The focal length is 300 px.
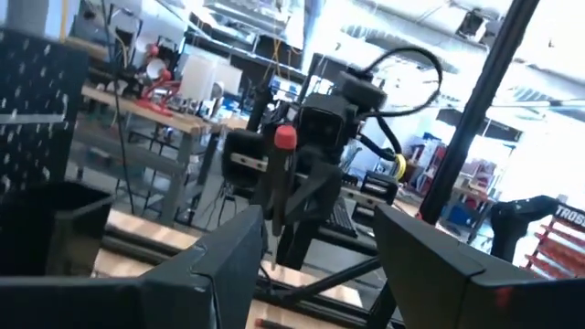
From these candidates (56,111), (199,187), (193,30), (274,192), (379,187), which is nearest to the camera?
(274,192)

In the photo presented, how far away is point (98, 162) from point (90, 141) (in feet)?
0.80

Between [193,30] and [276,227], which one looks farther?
[193,30]

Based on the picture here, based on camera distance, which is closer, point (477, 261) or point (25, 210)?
point (477, 261)

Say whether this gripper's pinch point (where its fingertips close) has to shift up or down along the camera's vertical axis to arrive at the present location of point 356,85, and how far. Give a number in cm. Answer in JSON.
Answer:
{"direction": "up", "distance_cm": 11.4}

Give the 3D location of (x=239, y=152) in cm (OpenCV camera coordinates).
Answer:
(-6.0, -1.7, 32.2)

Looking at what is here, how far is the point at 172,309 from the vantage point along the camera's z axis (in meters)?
0.04

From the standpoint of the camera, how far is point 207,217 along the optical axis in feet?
9.91

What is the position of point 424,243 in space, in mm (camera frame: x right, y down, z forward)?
(33, 19, 74)

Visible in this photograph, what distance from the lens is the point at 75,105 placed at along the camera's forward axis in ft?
1.29

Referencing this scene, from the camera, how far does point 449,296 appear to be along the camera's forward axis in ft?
0.21

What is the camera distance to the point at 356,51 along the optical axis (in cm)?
494.6

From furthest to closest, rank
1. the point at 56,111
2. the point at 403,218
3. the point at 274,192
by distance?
the point at 56,111 > the point at 274,192 > the point at 403,218

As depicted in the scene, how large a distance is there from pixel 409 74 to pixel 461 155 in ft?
15.63

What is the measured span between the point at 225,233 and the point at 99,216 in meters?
0.38

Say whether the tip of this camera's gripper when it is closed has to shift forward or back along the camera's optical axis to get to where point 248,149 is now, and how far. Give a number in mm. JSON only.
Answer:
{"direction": "forward", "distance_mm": 210}

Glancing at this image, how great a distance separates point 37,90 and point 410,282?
16.80 inches

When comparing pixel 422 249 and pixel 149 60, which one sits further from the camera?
pixel 149 60

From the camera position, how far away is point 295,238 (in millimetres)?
1276

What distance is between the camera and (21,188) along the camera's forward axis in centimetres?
35.3

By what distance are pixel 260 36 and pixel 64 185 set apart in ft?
17.52

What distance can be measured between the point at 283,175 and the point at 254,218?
0.12m

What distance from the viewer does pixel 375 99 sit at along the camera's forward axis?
347 millimetres

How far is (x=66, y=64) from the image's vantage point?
1.175ft

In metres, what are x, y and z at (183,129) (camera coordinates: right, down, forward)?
(-0.748, -0.257, 1.982)

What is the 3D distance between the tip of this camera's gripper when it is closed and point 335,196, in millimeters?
186

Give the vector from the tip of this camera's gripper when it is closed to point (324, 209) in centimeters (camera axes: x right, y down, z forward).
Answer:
(1.9, 2.4, 19.1)
